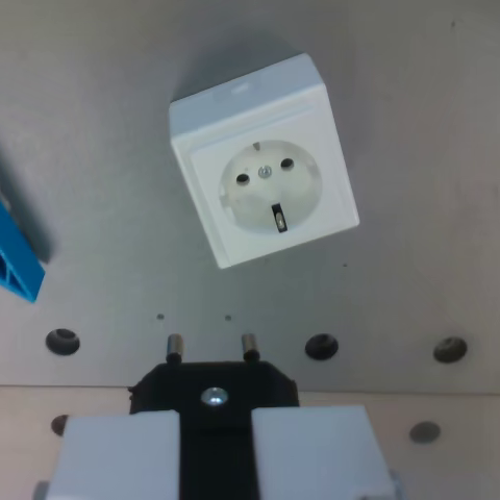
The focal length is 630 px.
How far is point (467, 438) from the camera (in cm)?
38.1
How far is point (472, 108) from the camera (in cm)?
28.4
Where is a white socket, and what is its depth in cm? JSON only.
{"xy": [254, 140], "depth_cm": 23.5}
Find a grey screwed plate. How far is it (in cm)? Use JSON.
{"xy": [63, 85], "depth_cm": 27.4}
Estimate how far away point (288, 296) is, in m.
0.329
